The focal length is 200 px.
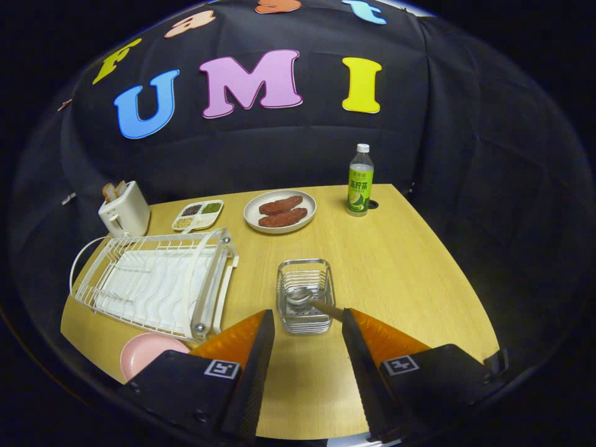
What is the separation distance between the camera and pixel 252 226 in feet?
1.586

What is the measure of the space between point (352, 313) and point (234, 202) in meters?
0.579

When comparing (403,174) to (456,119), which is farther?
(403,174)

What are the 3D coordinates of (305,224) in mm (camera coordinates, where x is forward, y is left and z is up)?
(478, -17, -2)

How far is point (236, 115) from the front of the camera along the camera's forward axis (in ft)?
1.921

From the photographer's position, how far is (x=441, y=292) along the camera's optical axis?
0.944 ft

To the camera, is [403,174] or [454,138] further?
[403,174]

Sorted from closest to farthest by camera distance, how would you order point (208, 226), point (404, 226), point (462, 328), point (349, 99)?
point (462, 328) → point (404, 226) → point (208, 226) → point (349, 99)

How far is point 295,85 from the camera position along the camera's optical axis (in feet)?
1.770

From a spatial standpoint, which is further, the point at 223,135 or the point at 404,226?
the point at 223,135

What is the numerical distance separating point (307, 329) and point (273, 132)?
0.672 m

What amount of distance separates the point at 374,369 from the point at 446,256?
1.380 feet

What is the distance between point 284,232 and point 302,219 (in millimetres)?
68

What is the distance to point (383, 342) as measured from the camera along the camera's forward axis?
0.084 m

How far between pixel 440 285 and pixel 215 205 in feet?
2.109

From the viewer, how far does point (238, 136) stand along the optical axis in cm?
63.4

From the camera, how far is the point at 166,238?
38.8 centimetres

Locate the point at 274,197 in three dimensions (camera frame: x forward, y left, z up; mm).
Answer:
(604, 72, 91)

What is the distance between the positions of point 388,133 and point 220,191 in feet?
2.361

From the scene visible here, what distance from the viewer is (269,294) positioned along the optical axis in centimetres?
33.2

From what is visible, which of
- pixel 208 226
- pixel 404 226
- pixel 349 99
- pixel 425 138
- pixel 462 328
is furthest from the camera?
pixel 425 138

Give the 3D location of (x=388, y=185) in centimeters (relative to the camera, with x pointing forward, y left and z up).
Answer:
(66.6, -32.0, 16.0)

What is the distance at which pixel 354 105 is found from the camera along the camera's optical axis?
23.59 inches
